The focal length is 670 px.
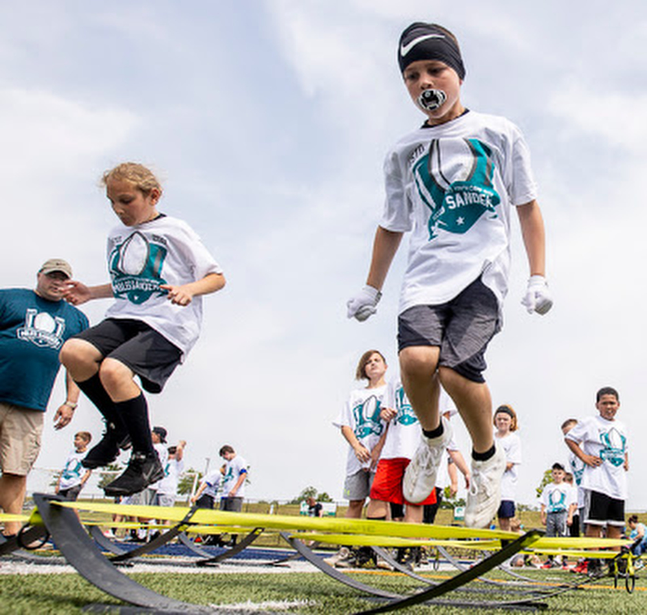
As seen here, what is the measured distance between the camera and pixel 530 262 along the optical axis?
328 centimetres

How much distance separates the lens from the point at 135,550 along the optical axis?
287cm

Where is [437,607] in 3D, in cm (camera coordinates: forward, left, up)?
(277, -47, -125)

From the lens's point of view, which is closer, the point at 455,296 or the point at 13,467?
the point at 455,296

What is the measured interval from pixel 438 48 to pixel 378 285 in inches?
49.3

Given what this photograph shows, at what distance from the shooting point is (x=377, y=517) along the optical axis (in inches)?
237

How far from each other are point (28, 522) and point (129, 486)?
1131 mm

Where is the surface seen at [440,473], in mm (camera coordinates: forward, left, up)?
(6500, -1147, -1621)

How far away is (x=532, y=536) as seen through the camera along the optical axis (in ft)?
6.27

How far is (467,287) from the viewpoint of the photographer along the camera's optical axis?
2.93 m

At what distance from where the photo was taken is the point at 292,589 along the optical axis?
3475 mm

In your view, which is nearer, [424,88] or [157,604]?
[157,604]

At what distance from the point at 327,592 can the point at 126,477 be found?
115 centimetres

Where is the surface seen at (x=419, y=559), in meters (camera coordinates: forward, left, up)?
(7.59, -1.10, -2.87)

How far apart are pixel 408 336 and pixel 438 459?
2.58ft

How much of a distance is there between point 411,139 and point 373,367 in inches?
163

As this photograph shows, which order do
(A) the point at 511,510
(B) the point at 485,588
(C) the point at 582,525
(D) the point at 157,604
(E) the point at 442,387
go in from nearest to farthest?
1. (D) the point at 157,604
2. (E) the point at 442,387
3. (B) the point at 485,588
4. (C) the point at 582,525
5. (A) the point at 511,510

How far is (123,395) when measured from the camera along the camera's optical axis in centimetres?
330

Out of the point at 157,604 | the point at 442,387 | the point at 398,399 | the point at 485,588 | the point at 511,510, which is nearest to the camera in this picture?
the point at 157,604

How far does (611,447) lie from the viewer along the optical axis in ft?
25.0

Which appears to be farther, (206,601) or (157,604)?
(206,601)

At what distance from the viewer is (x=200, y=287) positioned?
141 inches

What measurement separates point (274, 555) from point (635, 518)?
11140 millimetres
